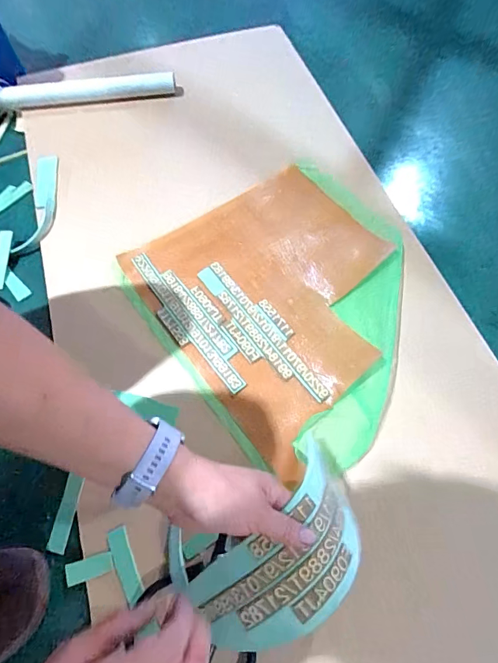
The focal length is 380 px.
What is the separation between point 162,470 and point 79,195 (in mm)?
788

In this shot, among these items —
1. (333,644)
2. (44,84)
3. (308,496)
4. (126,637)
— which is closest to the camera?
(126,637)

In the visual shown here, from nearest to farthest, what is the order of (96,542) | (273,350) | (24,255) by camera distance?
(96,542)
(273,350)
(24,255)

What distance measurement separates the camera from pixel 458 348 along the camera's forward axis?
1.653 feet

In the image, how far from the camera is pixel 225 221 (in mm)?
587

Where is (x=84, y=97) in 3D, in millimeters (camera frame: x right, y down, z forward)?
(-295, -420, 708)

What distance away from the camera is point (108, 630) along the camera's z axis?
9.48 inches

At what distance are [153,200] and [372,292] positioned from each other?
58.0 centimetres

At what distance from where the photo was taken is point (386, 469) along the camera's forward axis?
1.448 ft

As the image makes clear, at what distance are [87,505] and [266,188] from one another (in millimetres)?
516

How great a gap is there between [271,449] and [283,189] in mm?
402

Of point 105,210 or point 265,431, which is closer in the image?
point 265,431

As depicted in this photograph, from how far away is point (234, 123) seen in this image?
737 millimetres

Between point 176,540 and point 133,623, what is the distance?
123mm

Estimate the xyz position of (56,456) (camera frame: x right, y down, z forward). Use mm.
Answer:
(-137, 89, 270)

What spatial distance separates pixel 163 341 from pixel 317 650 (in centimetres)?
38.2

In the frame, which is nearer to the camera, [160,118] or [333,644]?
[333,644]

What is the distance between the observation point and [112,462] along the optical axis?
10.78 inches

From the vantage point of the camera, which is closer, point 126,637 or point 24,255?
point 126,637

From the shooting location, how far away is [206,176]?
83.3 cm

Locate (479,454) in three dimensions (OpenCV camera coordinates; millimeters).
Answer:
(267, 143, 440)

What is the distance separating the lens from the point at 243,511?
278 mm

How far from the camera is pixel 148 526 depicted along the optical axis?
1.391ft
